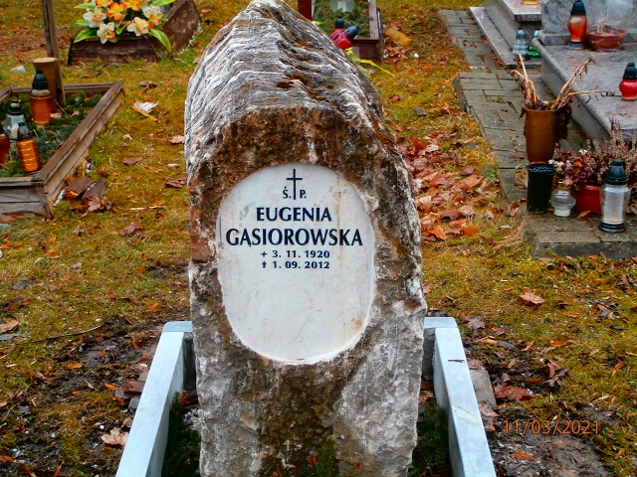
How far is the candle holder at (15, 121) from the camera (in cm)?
437.8
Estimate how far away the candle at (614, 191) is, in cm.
351.1
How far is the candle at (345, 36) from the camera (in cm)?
615.0
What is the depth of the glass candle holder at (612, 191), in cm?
351.1
